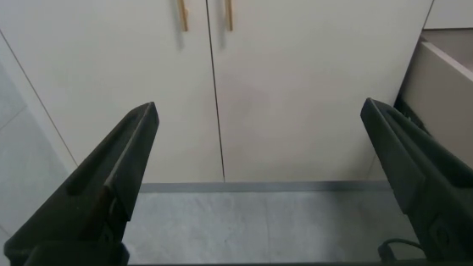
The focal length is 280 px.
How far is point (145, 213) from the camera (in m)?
0.808
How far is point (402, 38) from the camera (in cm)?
52.2
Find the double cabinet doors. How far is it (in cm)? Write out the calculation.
Pixel: (310, 67)
Edge pixels: (26, 74), (404, 74)
Apparent size = 404 - 26 = 378 px
True size ≈ 78.0 cm
Distance = focal length · true size / apparent size = 280 · 78.0 / 378 = 57.8 cm
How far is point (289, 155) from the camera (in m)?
0.709
